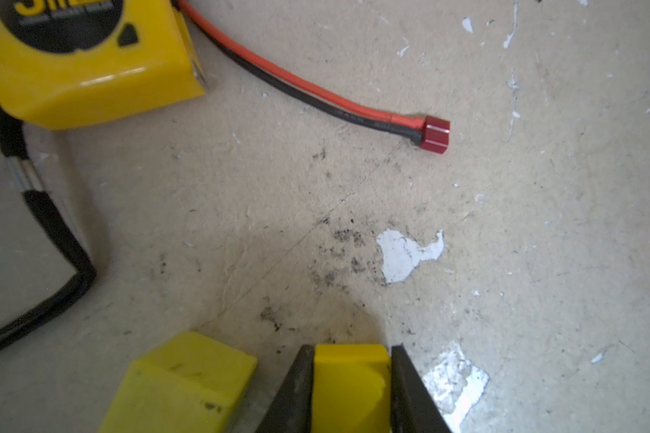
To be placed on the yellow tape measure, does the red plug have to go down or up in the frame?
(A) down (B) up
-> B
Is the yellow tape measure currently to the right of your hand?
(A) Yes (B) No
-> B
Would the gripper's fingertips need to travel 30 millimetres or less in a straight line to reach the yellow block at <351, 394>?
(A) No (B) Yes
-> B
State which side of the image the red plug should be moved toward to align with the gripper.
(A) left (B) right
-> A
